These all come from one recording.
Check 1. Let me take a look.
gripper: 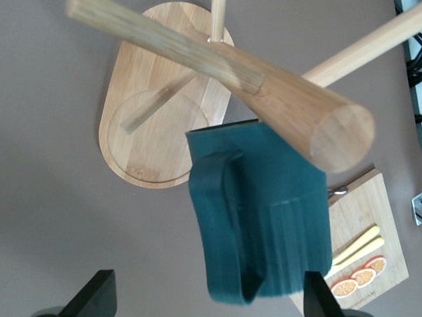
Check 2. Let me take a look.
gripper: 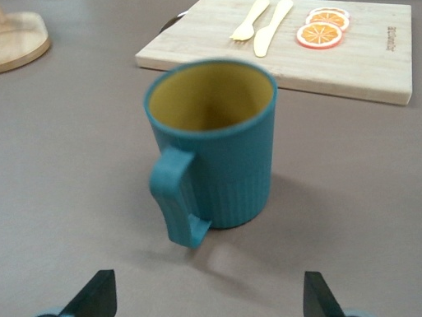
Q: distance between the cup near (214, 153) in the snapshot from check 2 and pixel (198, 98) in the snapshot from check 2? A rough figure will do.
About 0.07 metres.
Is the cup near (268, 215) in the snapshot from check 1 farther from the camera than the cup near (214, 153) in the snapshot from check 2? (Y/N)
N.
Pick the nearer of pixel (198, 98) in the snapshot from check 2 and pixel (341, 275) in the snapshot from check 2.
Pixel (341, 275) in the snapshot from check 2.
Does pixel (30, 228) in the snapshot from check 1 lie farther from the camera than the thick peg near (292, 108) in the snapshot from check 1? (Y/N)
Y.
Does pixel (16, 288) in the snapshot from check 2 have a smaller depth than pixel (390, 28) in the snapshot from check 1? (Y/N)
N.
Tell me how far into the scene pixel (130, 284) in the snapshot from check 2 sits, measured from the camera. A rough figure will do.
About 0.22 metres.
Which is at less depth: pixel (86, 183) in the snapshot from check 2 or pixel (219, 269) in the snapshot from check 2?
Pixel (219, 269) in the snapshot from check 2.
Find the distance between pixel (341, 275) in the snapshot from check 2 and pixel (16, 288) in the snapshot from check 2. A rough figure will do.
About 0.22 metres.
